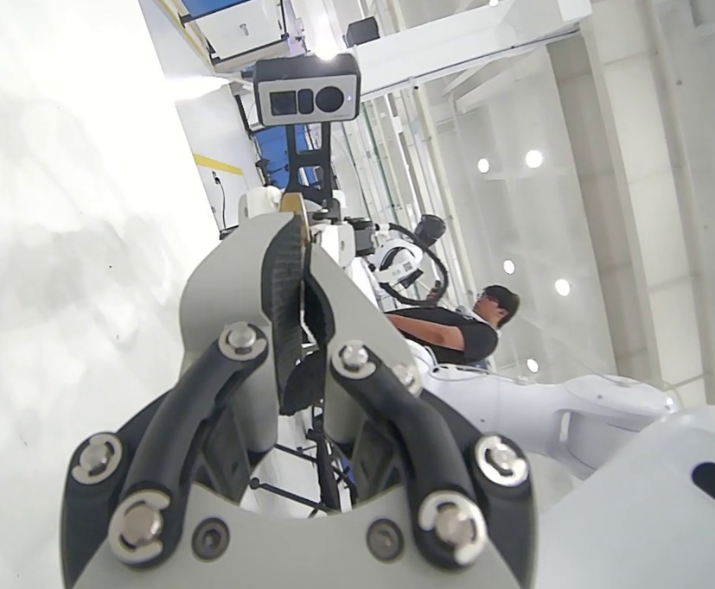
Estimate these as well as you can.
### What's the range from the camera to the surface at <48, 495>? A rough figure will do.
0.2 metres

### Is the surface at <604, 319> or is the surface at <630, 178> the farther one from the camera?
the surface at <604, 319>

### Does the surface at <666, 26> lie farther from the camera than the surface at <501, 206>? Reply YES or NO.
NO

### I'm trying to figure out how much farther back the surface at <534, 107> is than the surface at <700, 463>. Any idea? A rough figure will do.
3.9 metres

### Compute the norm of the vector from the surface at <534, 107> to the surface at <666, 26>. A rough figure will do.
1.3 metres

